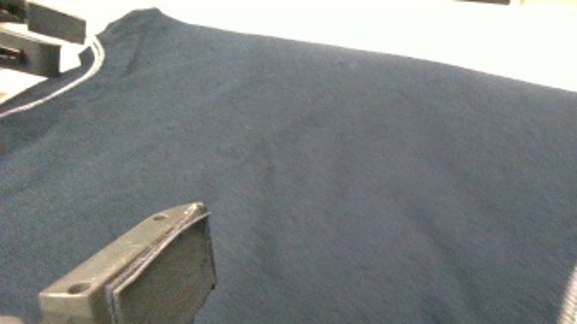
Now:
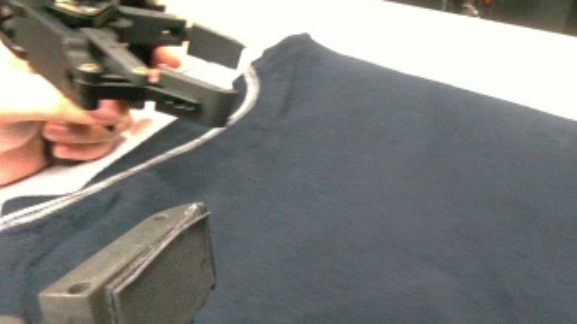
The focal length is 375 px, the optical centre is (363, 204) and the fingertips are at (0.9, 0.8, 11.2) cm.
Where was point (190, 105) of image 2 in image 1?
[12, 55]
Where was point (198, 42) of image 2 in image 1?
[39, 19]
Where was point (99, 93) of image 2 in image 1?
out of view
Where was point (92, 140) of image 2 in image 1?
out of view
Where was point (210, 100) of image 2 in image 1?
[32, 51]
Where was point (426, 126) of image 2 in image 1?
[249, 70]
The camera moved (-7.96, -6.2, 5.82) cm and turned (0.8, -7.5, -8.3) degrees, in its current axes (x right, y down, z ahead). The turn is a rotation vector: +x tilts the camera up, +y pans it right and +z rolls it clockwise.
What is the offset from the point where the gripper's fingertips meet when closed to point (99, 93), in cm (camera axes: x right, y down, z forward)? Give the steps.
In image 1: out of view, so can't triangulate
Depth ≈ 17.7 cm
Right of the camera ≈ -12.6 cm
Down from the camera ≈ -5.3 cm
Offset = (right, down, depth) − fingertips = (-12.6, -5.3, 17.7) − (0.9, 0.8, 11.2) = (-13.5, -6.1, 6.5) cm
Between the fingers? no
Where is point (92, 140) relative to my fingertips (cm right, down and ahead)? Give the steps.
In image 1: out of view, so can't triangulate
Depth ≈ 24.4 cm
Right of the camera ≈ -17.9 cm
Down from the camera ≈ -4.2 cm
Offset = (right, down, depth) − fingertips = (-17.9, -4.2, 24.4) − (0.9, 0.8, 11.2) = (-18.8, -5.0, 13.2) cm
Between the fingers? no
